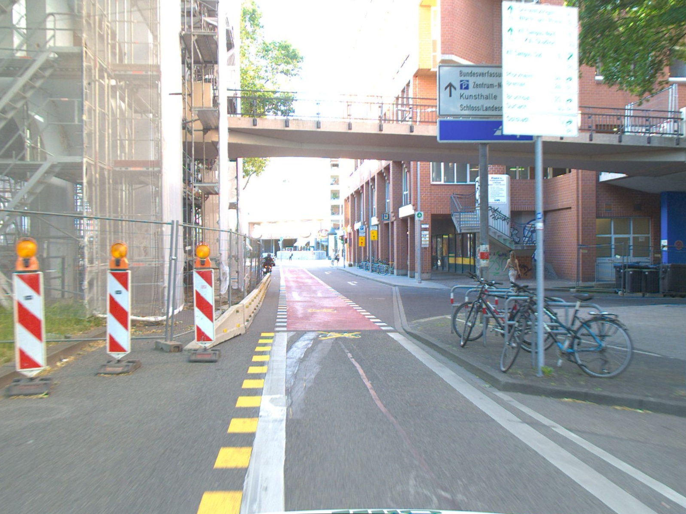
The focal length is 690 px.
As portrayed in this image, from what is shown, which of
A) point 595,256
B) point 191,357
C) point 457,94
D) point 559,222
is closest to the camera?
point 191,357

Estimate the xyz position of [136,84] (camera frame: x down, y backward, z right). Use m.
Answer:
(-3.84, -16.23, -4.84)

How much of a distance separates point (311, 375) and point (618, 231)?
28395 mm

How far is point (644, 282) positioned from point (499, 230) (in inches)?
368

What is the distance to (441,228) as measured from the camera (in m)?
47.8

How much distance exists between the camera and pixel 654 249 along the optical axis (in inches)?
1346

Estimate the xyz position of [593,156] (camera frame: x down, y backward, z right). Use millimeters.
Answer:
(-3473, -24935, 9055)

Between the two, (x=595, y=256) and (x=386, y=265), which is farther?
(x=386, y=265)

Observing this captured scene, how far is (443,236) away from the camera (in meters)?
51.3

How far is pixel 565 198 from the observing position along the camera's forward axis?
35140 mm

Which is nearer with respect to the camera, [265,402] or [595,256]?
[265,402]

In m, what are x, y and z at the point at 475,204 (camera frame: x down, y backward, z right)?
(-2.86, -39.89, 7.67)

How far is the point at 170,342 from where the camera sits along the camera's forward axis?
1125 centimetres

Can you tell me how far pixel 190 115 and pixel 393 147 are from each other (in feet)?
23.0

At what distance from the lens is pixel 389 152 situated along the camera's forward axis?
24.3 metres

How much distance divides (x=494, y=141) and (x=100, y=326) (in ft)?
29.6

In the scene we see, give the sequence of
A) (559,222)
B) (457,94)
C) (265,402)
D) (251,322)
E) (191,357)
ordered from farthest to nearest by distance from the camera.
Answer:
(559,222), (457,94), (251,322), (191,357), (265,402)

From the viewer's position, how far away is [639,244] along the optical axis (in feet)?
113

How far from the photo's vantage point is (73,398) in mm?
7510

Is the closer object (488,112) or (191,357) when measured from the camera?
(191,357)

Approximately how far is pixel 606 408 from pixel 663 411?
1.82ft

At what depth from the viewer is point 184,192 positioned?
66.8ft

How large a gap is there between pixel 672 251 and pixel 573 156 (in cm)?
1099
